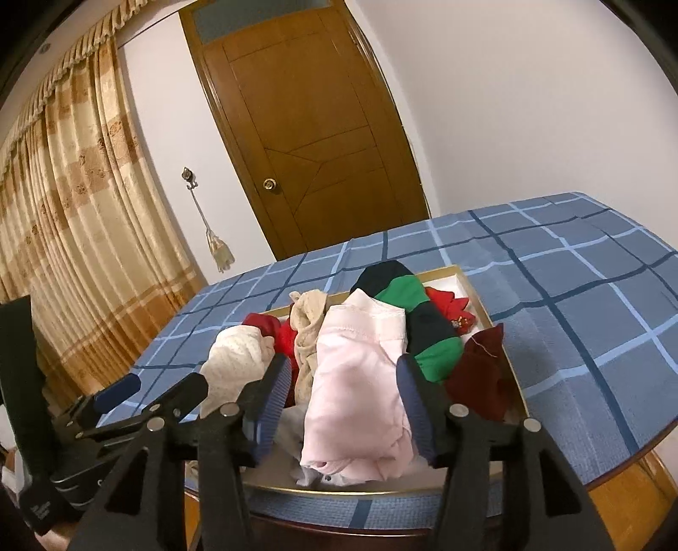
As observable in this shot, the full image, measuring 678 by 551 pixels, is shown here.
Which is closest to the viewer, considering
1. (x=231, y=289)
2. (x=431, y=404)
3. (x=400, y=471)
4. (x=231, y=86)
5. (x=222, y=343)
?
(x=431, y=404)

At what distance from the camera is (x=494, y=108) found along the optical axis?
1.924ft

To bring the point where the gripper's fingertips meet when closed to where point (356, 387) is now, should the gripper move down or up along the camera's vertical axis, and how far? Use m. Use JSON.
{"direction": "down", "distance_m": 0.025}

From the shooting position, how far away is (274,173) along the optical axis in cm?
118.4

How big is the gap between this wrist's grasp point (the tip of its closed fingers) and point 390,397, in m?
0.055

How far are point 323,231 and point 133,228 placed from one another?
104.6 cm

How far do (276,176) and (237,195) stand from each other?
221mm

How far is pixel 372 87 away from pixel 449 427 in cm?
149.3

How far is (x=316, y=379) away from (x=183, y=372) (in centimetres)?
33.5

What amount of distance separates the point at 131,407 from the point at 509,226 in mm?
776

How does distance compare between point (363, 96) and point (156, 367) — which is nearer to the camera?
point (156, 367)

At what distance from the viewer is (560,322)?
197 mm

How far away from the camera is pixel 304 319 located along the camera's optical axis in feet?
0.795

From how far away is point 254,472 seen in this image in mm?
186

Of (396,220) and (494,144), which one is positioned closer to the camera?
(494,144)

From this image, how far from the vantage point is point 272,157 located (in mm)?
1147

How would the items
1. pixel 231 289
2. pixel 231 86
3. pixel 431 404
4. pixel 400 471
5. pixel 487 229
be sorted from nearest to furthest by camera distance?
pixel 431 404
pixel 400 471
pixel 487 229
pixel 231 289
pixel 231 86

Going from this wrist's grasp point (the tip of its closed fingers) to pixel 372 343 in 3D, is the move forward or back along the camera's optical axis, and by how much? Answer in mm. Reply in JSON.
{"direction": "forward", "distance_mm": 62}

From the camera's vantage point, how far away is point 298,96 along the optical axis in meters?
1.027

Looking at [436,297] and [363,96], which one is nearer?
[436,297]

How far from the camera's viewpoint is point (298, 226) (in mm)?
1325

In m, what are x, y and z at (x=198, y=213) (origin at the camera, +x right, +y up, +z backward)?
(-0.754, 0.414, -1.185)

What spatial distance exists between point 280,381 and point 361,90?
1.450 m

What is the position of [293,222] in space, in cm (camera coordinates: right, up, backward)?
(-25.2, 36.3, -130.8)

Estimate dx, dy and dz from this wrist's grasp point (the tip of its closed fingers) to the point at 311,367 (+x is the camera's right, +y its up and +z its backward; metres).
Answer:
(-0.027, -0.026, -0.081)

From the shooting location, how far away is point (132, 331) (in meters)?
1.231

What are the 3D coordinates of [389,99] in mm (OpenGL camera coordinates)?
(251, 1023, -1095)
